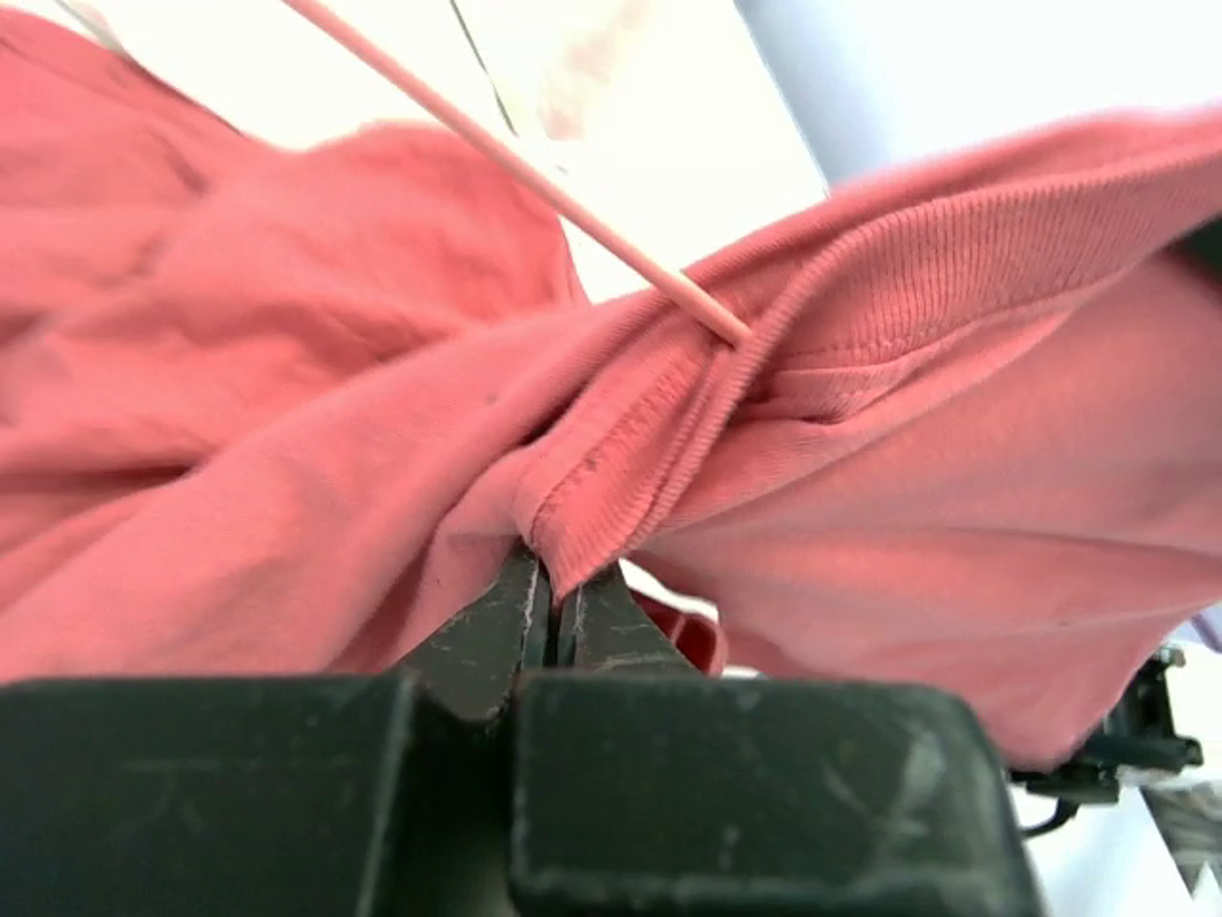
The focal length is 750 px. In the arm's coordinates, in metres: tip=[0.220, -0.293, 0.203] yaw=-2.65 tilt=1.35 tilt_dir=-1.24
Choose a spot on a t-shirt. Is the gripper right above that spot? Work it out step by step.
T-shirt: at (631, 447)
Where the gripper would land: (569, 549)
Gap right in the picture ≈ -0.010 m (measured in the arm's xy plane; from this camera angle, the point appears right of the landing spot)
Gap up in the picture ≈ 0.007 m
Picture right, in the arm's axes = (cos(yaw), sin(yaw)) = (cos(-2.65), sin(-2.65)) = (-0.882, -0.472)
Picture up, in the arm's axes = (-sin(yaw), cos(yaw)) = (0.472, -0.882)
Move = gap right · picture right + gap up · picture up = -0.010 · (-0.882, -0.472) + 0.007 · (0.472, -0.882) = (0.012, -0.001) m
Goal = tip + move = (0.220, -0.293) + (0.012, -0.001) = (0.232, -0.294) m
Distance to move = √(0.012² + (-0.001)²) = 0.012 m
Lined up (within 0.02 m)? 0.012 < 0.02, so yes
